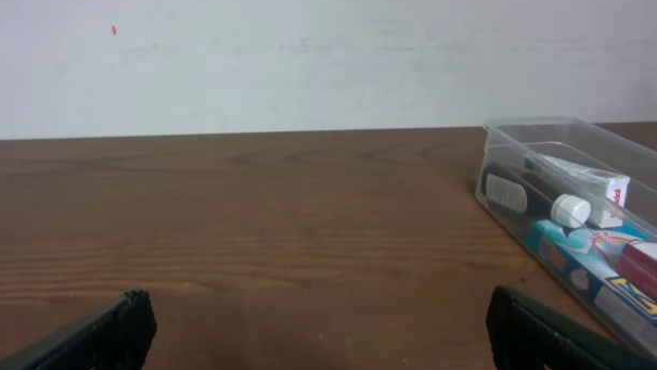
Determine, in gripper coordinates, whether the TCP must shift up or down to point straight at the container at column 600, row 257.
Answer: down
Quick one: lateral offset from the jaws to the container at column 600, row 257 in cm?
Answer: right by 25.3
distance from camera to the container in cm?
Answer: 30.7
